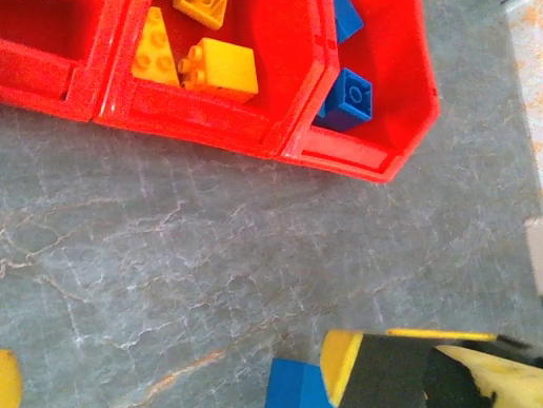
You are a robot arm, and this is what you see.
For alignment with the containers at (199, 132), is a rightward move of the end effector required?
no
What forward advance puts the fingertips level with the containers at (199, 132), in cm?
approx. 16.9 cm
